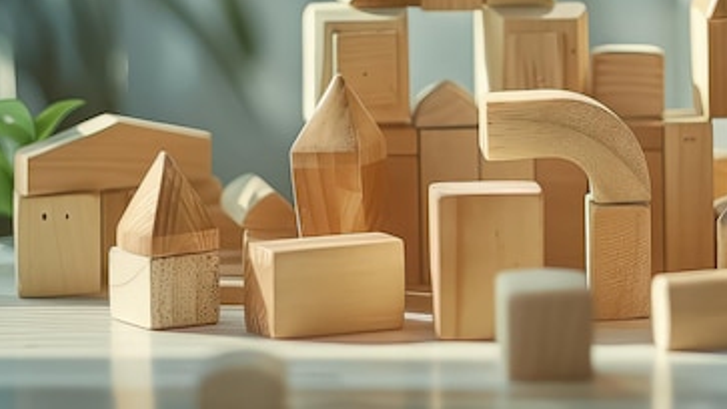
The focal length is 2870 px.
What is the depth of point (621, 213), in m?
1.133
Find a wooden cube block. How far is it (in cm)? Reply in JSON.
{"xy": [325, 285], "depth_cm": 111.9}
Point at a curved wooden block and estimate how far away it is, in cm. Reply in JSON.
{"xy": [567, 139], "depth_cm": 112.2}
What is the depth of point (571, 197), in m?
1.193
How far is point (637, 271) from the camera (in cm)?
114.2
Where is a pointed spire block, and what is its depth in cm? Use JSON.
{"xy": [167, 215], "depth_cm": 112.1}
